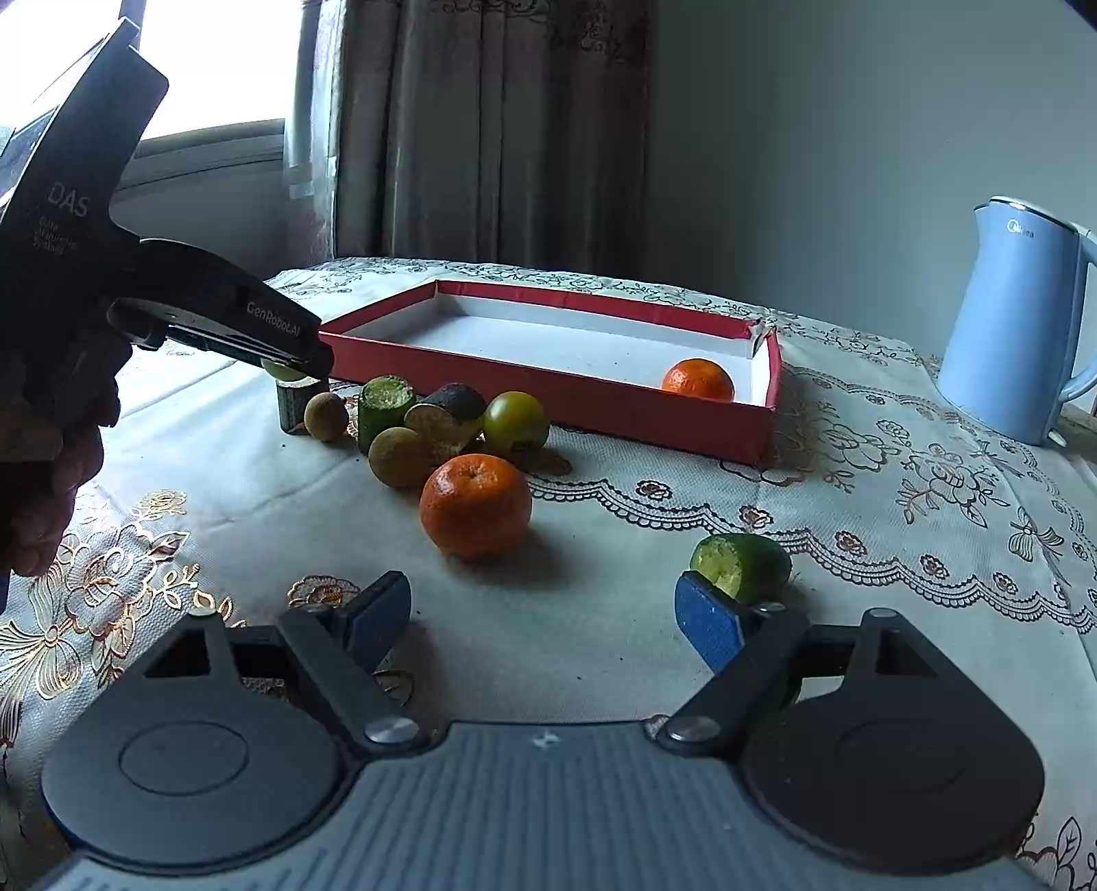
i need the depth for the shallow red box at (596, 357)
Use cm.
Approximately 39.4 centimetres.
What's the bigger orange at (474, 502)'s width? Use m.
It's about 0.043 metres across.
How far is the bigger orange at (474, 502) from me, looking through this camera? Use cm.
Roughly 18.7 centimetres from the viewpoint.
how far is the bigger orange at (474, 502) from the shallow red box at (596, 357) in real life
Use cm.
Around 23.7 centimetres, point to point.
